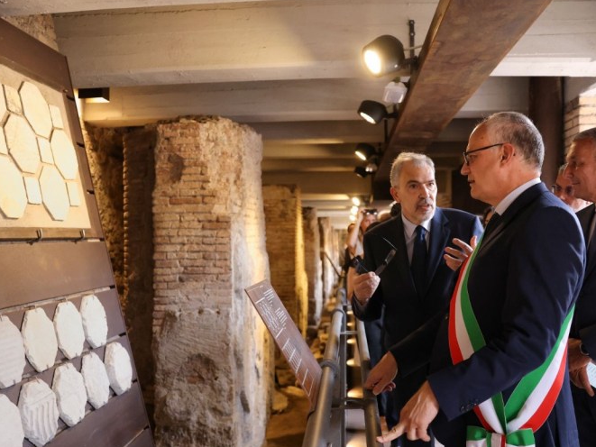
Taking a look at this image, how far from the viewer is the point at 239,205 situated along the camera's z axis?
5.80 m

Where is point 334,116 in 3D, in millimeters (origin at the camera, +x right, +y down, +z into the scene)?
(405, -1169, 5662)

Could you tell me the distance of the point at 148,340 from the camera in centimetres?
583

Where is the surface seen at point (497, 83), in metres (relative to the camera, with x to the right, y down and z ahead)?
(2.10, -1.47, 5.44)

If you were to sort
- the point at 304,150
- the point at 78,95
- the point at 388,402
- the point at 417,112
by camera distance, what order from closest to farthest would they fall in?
the point at 388,402, the point at 417,112, the point at 78,95, the point at 304,150

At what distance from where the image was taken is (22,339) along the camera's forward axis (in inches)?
73.0

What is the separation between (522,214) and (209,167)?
424 centimetres

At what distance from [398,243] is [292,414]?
672cm

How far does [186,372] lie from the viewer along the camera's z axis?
539 centimetres

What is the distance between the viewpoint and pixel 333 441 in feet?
5.26

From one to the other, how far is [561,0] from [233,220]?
3520mm

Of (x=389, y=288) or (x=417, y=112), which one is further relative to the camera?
(x=417, y=112)

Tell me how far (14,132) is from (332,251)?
78.5ft

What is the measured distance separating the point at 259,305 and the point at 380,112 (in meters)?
3.32

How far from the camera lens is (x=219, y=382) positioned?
5350 mm

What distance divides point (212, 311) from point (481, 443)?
4.11 meters

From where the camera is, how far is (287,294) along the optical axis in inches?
416

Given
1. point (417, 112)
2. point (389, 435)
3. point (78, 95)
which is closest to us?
point (389, 435)

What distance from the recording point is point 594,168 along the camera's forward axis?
2263 mm

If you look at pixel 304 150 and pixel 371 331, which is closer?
pixel 371 331

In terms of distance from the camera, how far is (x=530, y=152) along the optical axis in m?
1.68

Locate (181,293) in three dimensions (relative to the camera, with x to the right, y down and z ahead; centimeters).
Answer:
(-125, 75, 541)

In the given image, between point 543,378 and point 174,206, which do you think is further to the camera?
point 174,206
